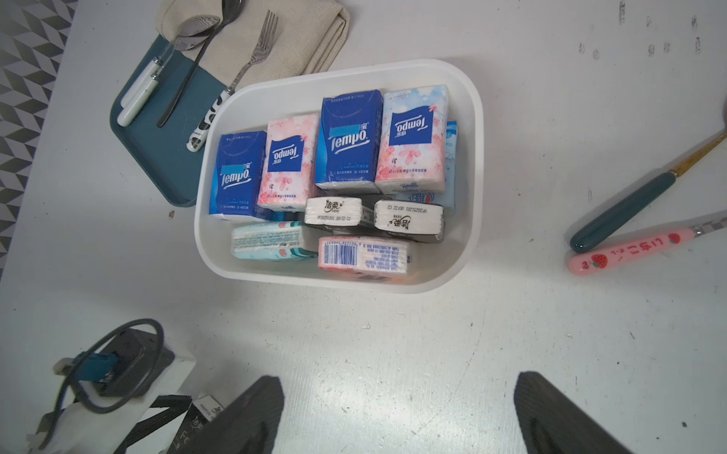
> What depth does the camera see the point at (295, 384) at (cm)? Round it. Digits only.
25
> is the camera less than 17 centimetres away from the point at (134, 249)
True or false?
False.
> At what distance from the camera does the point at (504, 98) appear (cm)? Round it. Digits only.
24
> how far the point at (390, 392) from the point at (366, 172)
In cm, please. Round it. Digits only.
18
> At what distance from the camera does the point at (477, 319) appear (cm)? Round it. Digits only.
22
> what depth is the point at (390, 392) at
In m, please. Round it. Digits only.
0.22
